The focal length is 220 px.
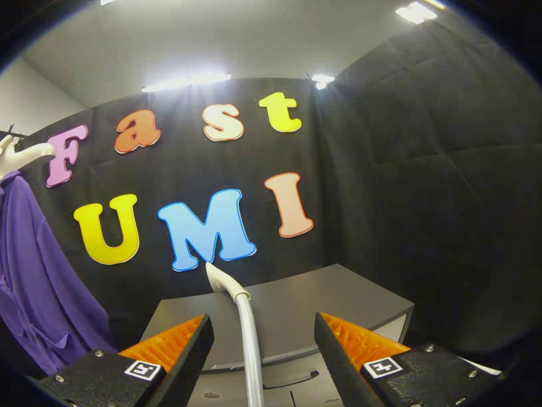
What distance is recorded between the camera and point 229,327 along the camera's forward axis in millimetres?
356

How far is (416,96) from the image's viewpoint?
538mm

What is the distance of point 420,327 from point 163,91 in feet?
5.602

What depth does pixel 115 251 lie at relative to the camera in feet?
2.384

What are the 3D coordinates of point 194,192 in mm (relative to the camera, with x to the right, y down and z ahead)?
(-317, -59, 874)

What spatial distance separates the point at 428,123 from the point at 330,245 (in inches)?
29.85

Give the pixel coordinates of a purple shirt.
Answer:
(29, 275)

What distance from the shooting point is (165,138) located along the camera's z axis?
2.874 feet

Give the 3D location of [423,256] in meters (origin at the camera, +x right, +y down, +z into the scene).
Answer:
(0.541, 0.196, 0.614)

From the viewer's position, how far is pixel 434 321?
20.12 inches

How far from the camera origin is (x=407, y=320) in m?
0.304

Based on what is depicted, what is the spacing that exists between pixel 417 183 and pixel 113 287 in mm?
1277

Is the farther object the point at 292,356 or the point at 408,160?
the point at 408,160

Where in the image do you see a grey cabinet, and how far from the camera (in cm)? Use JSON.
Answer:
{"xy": [309, 303], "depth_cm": 41.2}

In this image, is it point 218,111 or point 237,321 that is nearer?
point 237,321

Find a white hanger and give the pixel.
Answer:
[15,158]

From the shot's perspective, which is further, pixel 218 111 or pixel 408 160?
pixel 218 111

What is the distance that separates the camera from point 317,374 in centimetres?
25.8

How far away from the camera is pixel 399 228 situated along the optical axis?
72.0cm

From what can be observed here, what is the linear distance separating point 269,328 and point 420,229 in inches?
24.53
